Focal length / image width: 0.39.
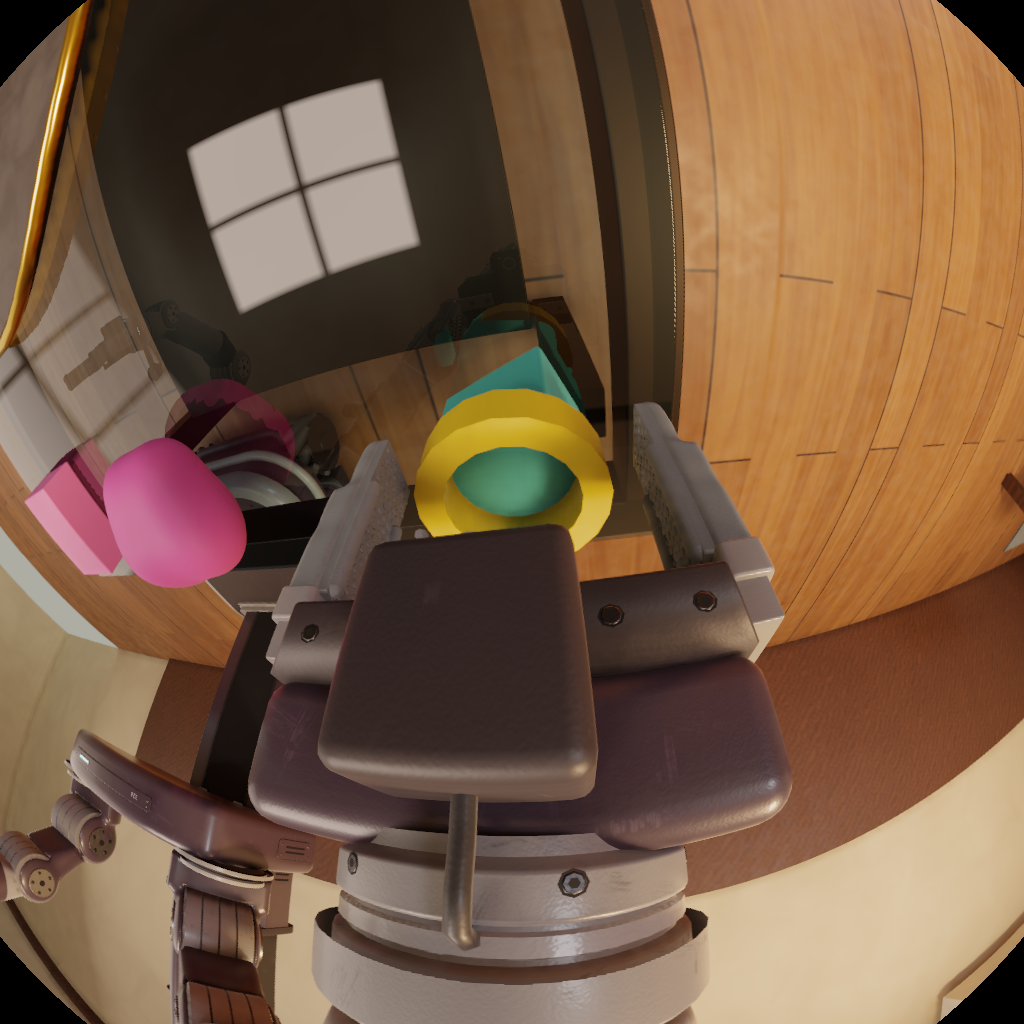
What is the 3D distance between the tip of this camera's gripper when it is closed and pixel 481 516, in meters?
0.044

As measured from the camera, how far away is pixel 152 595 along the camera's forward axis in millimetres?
1280

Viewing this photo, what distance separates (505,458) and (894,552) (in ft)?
5.535

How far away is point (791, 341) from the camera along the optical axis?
58.2 centimetres

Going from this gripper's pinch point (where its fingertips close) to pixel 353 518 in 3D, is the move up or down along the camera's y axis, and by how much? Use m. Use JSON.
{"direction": "down", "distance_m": 0.027}

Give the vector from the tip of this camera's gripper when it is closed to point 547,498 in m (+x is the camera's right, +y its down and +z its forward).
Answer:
(0.016, 0.019, 0.030)

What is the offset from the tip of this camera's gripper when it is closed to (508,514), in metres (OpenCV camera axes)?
(-0.002, 0.026, 0.037)

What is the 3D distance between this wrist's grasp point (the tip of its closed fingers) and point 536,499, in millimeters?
38

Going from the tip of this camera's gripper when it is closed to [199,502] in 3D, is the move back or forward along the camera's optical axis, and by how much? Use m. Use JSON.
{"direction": "forward", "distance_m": 0.046}

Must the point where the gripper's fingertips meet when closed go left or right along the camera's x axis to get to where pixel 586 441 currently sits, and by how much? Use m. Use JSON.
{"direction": "right", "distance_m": 0.026}

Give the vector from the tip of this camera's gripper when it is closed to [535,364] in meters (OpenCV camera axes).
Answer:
(0.010, -0.044, 0.021)

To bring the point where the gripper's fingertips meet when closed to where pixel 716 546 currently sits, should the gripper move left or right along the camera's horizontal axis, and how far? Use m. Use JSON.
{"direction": "right", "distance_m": 0.047}

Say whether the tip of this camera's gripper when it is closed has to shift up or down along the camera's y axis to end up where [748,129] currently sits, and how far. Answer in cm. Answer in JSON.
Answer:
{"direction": "up", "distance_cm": 56.3}

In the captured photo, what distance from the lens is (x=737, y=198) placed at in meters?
0.423

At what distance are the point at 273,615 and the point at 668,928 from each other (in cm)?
11.0

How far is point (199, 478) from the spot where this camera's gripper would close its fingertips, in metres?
0.216

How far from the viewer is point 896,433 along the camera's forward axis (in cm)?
68.7

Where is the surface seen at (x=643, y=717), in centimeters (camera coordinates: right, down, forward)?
(2.0, 3.1, 5.2)

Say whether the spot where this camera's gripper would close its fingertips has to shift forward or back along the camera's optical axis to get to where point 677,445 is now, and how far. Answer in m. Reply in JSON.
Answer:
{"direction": "back", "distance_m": 0.040}

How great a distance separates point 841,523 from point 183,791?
5.028 feet
